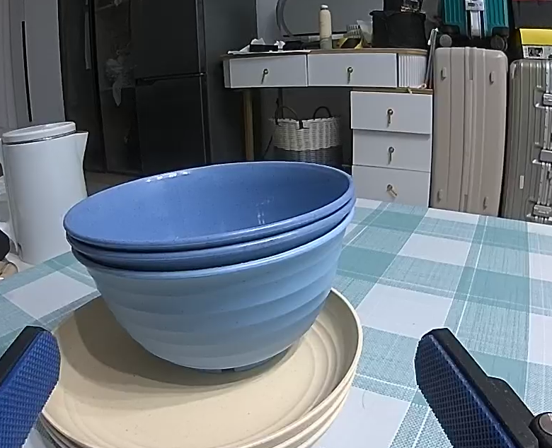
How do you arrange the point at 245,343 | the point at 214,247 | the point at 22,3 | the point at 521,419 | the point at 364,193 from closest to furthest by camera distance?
the point at 521,419 → the point at 214,247 → the point at 245,343 → the point at 364,193 → the point at 22,3

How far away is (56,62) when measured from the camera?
2.94 metres

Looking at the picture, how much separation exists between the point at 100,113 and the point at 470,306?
3079 millimetres

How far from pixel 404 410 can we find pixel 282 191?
7.40 inches

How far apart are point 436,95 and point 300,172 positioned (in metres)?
1.71

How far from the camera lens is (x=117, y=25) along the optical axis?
259.4 centimetres

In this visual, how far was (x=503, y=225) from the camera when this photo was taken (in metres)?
0.60

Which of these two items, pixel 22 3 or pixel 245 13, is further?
pixel 22 3

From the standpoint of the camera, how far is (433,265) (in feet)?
1.58

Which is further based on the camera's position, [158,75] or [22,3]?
[22,3]

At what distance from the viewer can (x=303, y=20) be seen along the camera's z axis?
246.8 cm

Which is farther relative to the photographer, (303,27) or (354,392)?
(303,27)

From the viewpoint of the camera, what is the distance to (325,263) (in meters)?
0.23

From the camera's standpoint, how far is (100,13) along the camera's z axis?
8.654 ft

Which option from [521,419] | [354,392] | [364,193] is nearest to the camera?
[521,419]

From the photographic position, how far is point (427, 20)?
184.2 centimetres

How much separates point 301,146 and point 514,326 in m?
1.94

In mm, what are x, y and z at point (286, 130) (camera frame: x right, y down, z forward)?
(57, -487, 2217)

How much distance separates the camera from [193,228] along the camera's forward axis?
346mm

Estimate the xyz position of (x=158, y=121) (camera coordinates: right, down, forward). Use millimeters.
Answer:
(-727, -636, 2563)

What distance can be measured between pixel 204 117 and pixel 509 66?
163.0 centimetres

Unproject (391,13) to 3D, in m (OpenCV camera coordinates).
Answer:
(0.557, -0.975, 1.805)

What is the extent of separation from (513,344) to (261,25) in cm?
271.6
